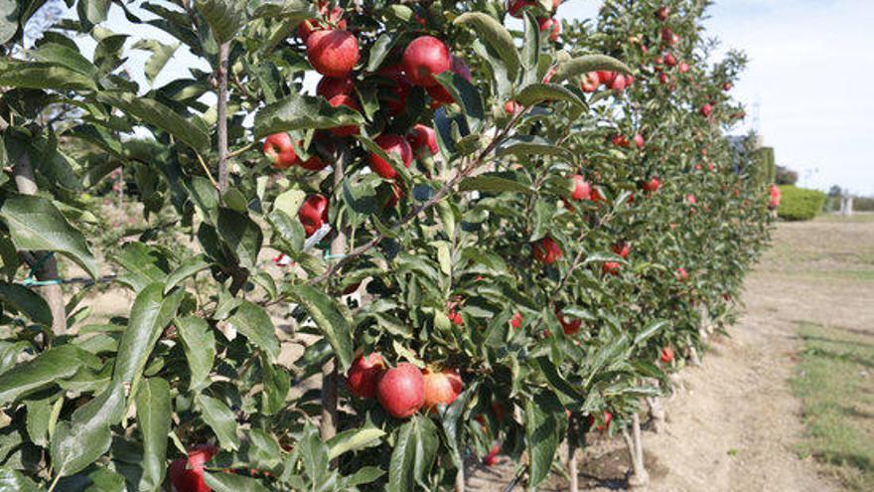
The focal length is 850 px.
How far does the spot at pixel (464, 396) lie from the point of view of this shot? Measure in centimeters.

About 107.8 cm from the camera.

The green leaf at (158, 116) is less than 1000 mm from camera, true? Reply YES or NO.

YES

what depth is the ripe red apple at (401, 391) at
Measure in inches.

Maybe 39.9 in.

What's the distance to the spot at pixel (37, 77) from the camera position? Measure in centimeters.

Its depth is about 71.7 cm.

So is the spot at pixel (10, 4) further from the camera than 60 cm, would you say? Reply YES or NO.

YES

